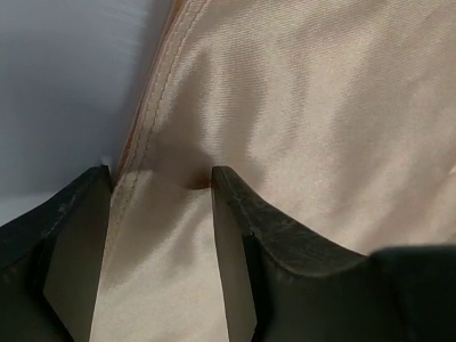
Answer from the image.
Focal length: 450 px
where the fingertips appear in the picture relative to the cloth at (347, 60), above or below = below
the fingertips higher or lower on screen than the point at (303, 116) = lower
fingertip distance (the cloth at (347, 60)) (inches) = 3
